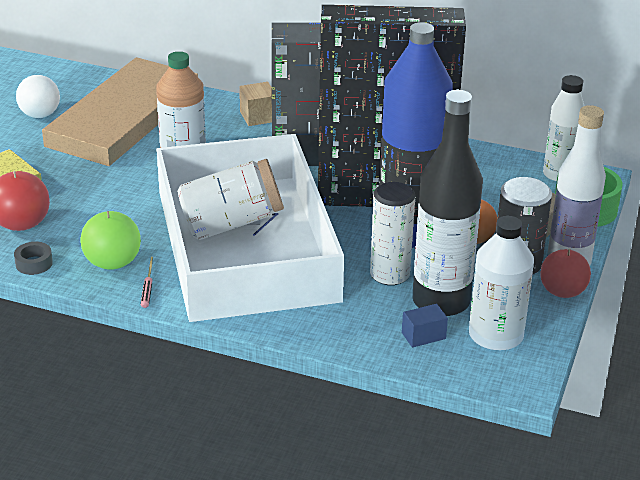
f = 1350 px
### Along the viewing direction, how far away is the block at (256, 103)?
2.07 m.

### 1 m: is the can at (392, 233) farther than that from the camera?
Yes.

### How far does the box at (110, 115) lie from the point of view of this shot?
2.05 m.

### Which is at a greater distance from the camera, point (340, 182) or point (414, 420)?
Point (414, 420).

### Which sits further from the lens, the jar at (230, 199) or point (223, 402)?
Point (223, 402).

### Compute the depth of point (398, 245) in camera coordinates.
1.73 m.

